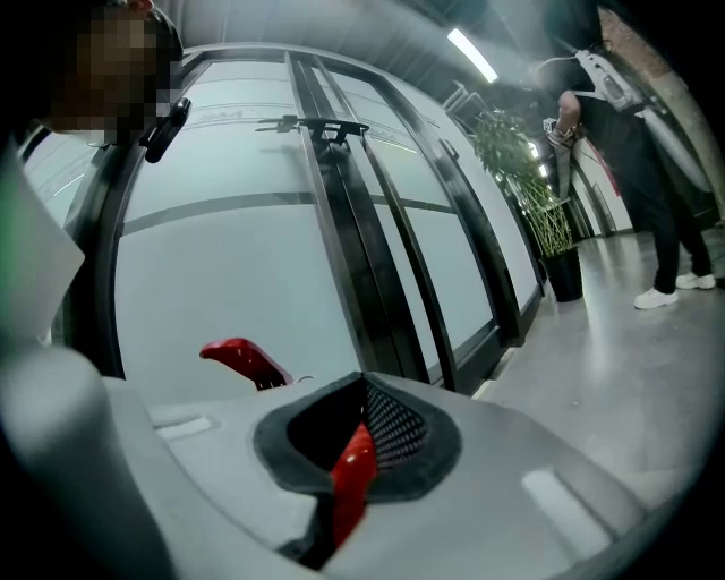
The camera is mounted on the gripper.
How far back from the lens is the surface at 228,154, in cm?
roughly 37.7cm
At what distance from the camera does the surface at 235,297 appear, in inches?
roughly 12.9in
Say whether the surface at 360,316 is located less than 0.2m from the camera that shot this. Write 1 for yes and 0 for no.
0
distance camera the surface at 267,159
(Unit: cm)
roughly 43.7cm
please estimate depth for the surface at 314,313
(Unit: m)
roughly 0.403m
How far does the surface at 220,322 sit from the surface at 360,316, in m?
roughly 0.321m
